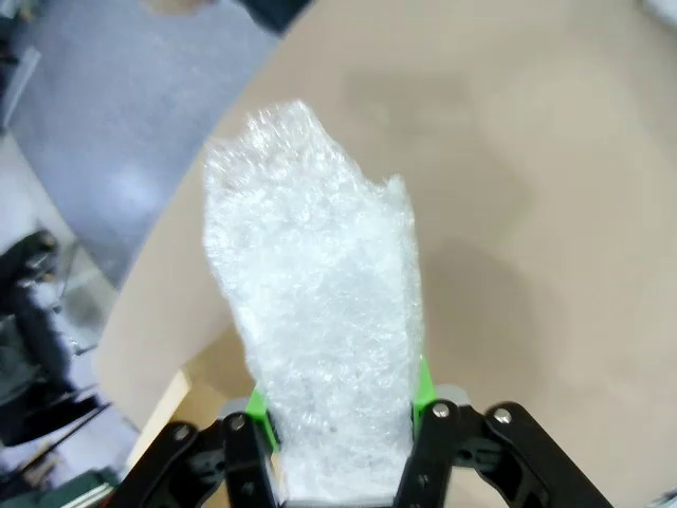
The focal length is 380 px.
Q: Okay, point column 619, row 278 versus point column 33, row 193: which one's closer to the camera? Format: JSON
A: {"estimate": "point column 619, row 278"}
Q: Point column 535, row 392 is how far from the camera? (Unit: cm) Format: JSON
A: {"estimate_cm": 27.3}
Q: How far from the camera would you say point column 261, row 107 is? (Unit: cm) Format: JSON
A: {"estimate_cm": 26.2}
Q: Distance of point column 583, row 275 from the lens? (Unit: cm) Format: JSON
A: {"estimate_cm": 24.0}
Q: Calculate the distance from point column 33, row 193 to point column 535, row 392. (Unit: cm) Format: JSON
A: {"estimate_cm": 237.3}
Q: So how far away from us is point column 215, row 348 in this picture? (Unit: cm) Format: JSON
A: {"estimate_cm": 26.8}
